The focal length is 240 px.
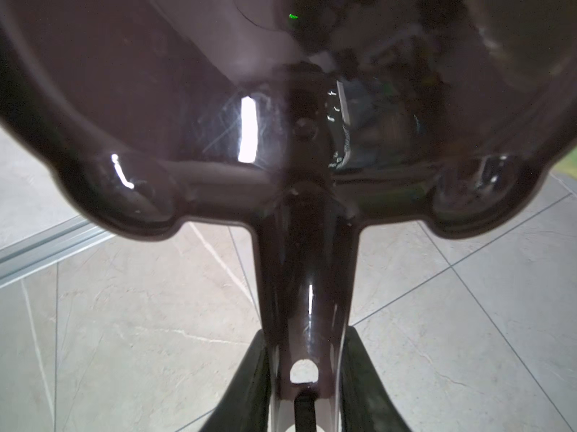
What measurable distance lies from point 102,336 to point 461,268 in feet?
1.589

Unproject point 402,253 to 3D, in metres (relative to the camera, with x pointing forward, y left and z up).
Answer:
(0.329, -0.160, -0.048)

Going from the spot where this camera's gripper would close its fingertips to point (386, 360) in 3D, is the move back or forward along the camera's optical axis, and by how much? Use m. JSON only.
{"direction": "forward", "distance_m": 0.189}

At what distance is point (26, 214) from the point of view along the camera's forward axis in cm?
36.4

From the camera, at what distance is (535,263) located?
0.975 feet

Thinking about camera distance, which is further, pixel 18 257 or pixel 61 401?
pixel 18 257

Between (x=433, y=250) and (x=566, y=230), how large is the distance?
0.182 metres

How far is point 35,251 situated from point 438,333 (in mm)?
573

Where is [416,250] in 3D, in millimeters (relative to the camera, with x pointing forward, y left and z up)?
(327, -179, -44)

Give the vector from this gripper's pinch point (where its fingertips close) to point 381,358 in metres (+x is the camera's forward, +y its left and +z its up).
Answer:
(0.190, -0.105, -0.110)

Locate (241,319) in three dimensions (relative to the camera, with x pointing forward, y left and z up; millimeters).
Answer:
(329, 61, -126)

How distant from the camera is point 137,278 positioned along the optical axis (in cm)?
37.3

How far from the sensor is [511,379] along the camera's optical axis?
0.847 feet

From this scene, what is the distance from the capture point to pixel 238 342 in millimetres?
317

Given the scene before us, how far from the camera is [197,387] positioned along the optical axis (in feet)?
1.001

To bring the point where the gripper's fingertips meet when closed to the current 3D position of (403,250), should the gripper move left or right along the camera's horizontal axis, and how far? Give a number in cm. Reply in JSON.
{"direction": "right", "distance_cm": 15.5}

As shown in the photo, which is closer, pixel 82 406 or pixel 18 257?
pixel 82 406

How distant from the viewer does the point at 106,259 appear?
393 millimetres

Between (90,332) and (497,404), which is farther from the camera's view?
(90,332)

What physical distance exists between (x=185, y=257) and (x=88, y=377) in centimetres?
16.8

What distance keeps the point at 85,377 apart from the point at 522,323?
539 millimetres

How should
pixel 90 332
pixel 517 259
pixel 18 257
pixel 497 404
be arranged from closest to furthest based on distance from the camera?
pixel 497 404, pixel 517 259, pixel 90 332, pixel 18 257

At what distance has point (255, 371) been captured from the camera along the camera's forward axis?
2.57 inches

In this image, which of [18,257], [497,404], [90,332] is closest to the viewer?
[497,404]

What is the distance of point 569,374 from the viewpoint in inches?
9.86

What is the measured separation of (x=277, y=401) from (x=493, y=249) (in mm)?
377

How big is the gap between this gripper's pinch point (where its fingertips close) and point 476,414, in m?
0.293
